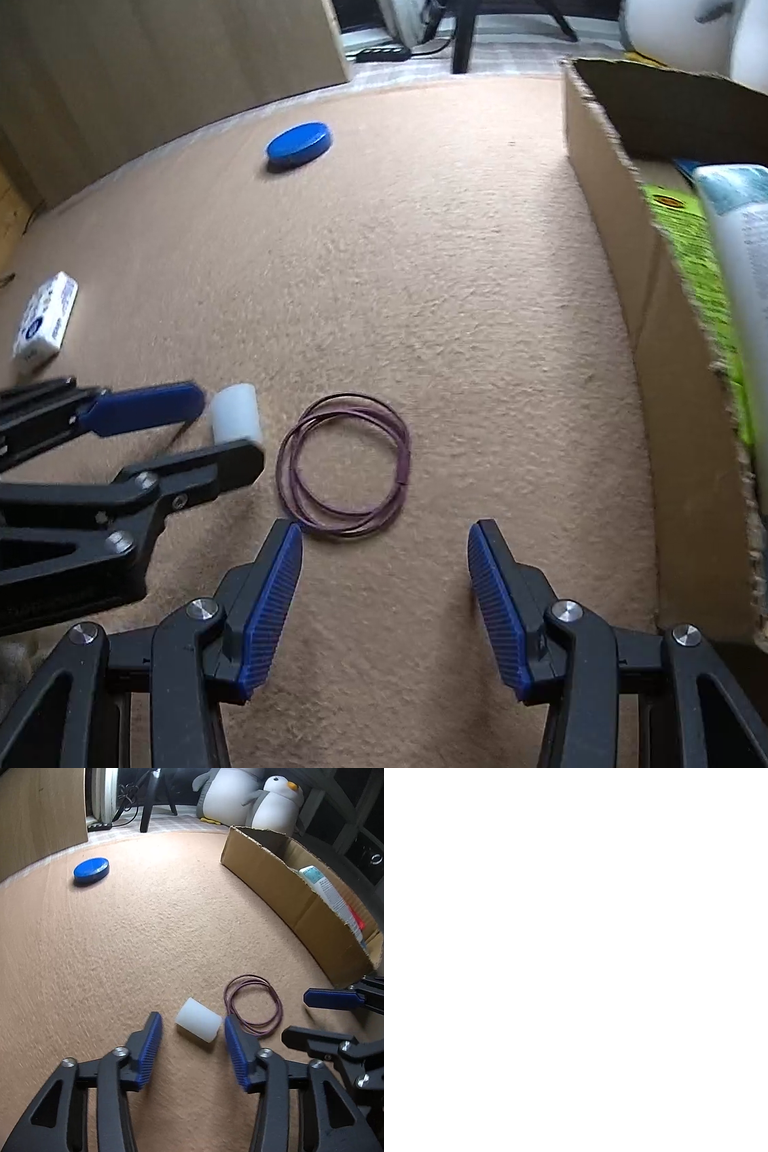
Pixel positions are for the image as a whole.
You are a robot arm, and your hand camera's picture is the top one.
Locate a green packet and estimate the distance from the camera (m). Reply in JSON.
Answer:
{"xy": [697, 255], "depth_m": 0.128}

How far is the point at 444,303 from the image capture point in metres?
0.176

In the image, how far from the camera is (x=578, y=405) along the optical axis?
0.140m

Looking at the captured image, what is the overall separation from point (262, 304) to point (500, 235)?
0.123m

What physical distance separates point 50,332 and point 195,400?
7.56 inches

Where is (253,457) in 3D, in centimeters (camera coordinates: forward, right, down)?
(14.4, -4.7, 2.6)

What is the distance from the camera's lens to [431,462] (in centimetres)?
14.5

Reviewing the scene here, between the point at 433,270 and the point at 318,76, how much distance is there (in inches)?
12.70

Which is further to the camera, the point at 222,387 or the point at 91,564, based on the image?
the point at 222,387

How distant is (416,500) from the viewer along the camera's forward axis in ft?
0.459

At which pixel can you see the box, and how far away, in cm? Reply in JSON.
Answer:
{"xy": [640, 303], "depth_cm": 12.6}

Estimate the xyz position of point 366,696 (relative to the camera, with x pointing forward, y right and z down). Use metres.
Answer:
(0.110, -0.006, 0.103)

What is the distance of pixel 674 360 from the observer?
0.097 meters

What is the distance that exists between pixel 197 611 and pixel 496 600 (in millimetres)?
66

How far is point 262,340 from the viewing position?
193 mm

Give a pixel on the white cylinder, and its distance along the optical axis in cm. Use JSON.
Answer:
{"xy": [235, 413], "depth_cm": 16.0}

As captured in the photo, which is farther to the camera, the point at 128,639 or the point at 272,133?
the point at 272,133

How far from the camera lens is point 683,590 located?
0.083 meters

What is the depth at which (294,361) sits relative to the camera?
18.2 cm

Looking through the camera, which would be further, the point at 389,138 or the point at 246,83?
the point at 246,83
